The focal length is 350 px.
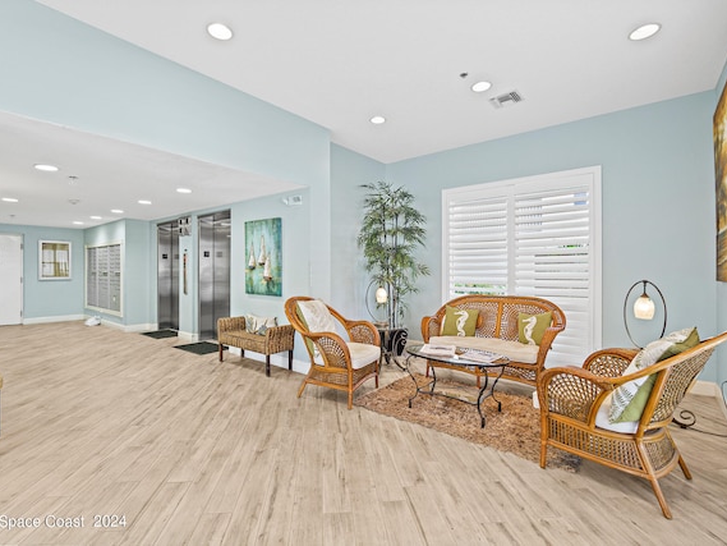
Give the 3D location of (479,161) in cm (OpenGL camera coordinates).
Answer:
(166, 160, -504)

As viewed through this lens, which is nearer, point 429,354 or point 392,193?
point 429,354

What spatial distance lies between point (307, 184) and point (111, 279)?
20.6 feet

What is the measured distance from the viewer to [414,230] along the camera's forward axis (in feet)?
16.8

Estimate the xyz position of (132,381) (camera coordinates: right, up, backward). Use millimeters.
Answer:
(-2763, -1293, -4093)

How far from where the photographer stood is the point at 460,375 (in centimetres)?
440

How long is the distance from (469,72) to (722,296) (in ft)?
10.4

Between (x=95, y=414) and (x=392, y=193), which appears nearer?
(x=95, y=414)

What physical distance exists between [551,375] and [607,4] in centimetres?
256

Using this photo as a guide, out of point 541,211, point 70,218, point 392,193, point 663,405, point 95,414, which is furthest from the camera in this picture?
point 70,218

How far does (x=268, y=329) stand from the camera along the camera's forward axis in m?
4.31

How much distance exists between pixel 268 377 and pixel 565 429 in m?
3.20

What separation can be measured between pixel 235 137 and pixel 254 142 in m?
0.23

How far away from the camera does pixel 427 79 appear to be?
3361mm

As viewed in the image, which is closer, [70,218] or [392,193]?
[392,193]

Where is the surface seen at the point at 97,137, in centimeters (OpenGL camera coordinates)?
(-205, 105, -264)

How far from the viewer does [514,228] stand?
4728 millimetres

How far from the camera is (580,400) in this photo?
2.24 metres

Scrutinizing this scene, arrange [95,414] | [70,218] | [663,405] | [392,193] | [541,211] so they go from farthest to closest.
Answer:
[70,218], [392,193], [541,211], [95,414], [663,405]

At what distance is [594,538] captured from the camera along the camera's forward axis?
1763 mm

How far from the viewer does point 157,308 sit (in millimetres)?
7522

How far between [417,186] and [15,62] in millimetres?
4653

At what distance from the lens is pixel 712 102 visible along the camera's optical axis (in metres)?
3.61
